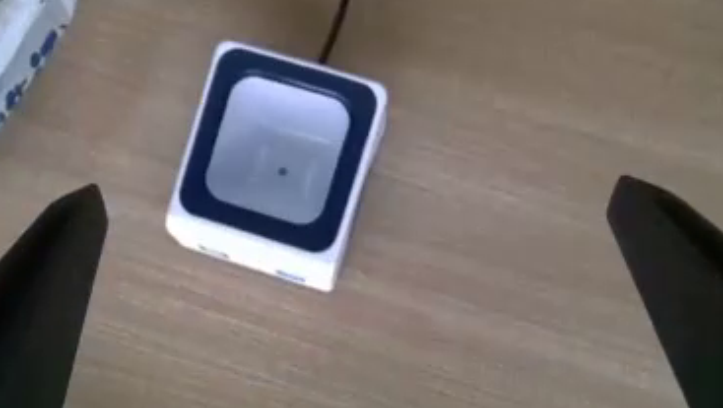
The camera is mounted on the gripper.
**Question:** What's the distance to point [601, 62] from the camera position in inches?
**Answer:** 16.4 in.

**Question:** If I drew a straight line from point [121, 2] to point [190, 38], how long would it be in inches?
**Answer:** 2.0 in.

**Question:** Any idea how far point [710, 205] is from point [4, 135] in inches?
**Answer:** 17.0 in.

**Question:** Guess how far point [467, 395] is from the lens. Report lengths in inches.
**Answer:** 14.7 in.

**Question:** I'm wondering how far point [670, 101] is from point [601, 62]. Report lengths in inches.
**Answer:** 1.9 in.

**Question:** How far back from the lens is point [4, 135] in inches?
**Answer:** 15.1 in.

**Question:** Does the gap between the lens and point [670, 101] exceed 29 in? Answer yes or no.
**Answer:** No.

